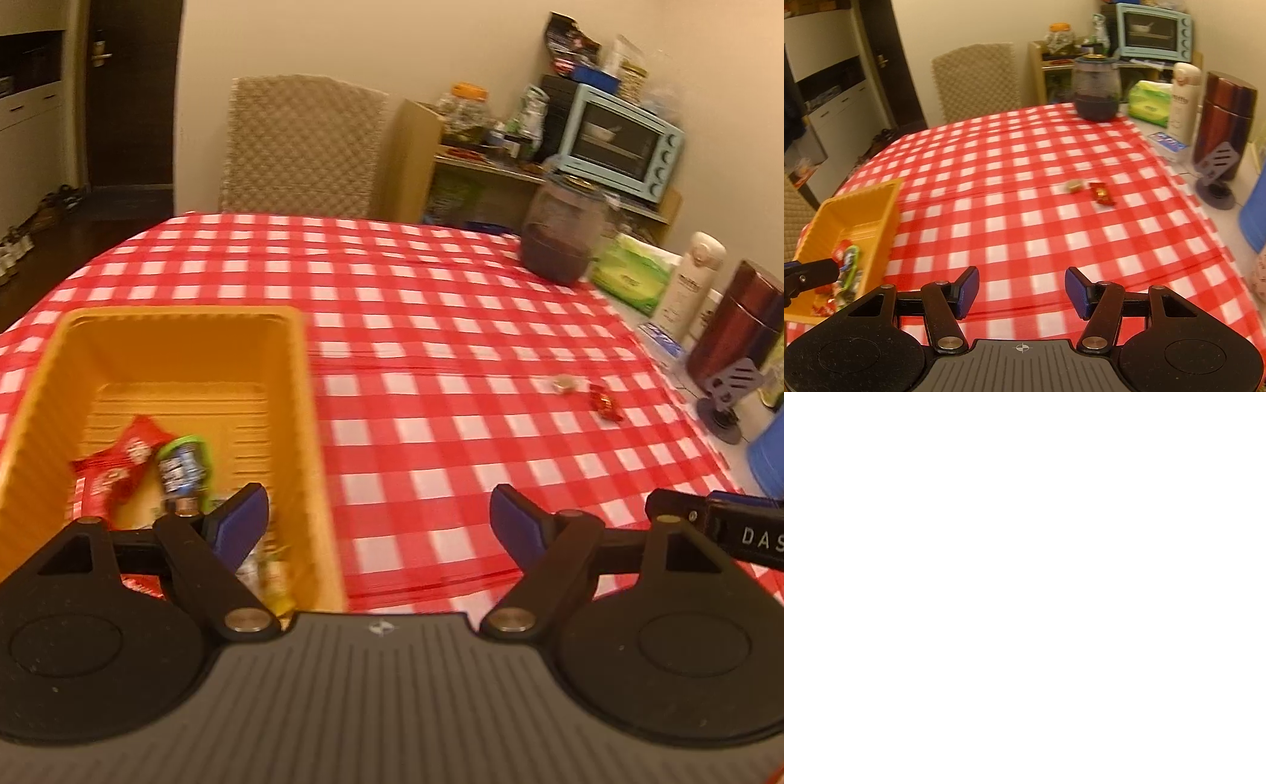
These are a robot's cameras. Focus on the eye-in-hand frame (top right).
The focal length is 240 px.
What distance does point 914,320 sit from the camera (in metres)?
0.254

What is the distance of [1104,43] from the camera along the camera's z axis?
108.5cm

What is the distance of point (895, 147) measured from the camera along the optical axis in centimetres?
67.7

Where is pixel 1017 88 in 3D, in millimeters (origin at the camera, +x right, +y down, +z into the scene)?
(-41, -567, 1202)

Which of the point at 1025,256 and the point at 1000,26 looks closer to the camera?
the point at 1025,256

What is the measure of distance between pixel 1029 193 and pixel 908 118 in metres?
3.297

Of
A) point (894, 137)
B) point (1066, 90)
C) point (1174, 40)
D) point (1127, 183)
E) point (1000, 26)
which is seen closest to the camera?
point (1127, 183)

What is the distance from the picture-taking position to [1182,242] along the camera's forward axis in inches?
11.41

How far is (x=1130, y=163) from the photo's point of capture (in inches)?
17.02

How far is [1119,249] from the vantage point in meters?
0.302

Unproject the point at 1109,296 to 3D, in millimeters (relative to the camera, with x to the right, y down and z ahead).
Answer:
(31, 36, 80)

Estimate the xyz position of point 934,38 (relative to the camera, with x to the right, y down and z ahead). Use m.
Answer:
(-0.528, -0.944, 1.177)

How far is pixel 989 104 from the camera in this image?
4.057 feet

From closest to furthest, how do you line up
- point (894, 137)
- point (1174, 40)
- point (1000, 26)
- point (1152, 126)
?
1. point (1152, 126)
2. point (1174, 40)
3. point (1000, 26)
4. point (894, 137)

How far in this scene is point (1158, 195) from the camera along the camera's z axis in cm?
36.5

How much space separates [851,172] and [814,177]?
1.660 ft

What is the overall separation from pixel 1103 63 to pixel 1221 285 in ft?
1.698

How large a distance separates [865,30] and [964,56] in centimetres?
252.2

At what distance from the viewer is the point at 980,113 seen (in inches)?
49.57

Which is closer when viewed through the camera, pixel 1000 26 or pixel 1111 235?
pixel 1111 235

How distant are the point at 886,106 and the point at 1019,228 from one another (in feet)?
10.964

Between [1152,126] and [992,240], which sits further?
[1152,126]

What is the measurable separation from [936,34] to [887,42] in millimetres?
2010
